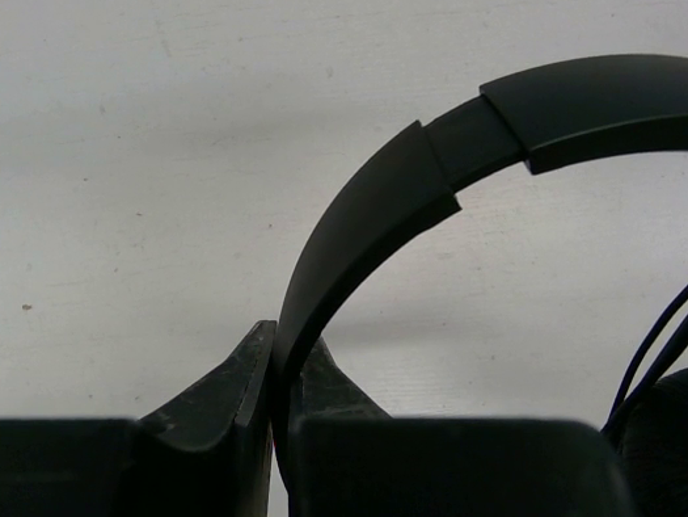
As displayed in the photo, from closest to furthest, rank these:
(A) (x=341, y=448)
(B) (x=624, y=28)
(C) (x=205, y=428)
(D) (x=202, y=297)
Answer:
1. (A) (x=341, y=448)
2. (C) (x=205, y=428)
3. (D) (x=202, y=297)
4. (B) (x=624, y=28)

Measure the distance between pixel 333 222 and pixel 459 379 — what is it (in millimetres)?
291

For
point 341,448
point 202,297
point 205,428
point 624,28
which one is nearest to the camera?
point 341,448

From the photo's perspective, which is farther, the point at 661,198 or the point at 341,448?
the point at 661,198

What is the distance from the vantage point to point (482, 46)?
1.249 feet

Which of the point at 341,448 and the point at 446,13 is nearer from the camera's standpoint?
the point at 341,448

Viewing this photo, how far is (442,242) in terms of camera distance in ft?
1.216

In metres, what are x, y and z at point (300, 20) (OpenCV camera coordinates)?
(-0.032, -0.172, 0.376)

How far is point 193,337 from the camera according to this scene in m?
0.359

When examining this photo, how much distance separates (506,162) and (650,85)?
0.028 metres

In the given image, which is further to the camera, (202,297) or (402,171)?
(202,297)

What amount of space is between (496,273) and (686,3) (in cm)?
23.6

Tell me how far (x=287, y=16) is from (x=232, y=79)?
0.061m

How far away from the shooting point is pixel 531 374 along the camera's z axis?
14.47 inches

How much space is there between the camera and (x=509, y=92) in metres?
0.091

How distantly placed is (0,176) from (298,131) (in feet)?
0.725

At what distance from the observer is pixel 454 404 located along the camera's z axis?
36.4cm

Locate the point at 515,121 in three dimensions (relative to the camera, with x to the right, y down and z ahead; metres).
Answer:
(0.027, -0.021, 0.083)

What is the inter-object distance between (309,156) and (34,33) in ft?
0.737

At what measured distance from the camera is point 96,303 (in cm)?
35.7

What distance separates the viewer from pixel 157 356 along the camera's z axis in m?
0.357

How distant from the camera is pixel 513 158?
8.0cm

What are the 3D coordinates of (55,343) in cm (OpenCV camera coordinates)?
(-20.8, 6.1, 35.4)
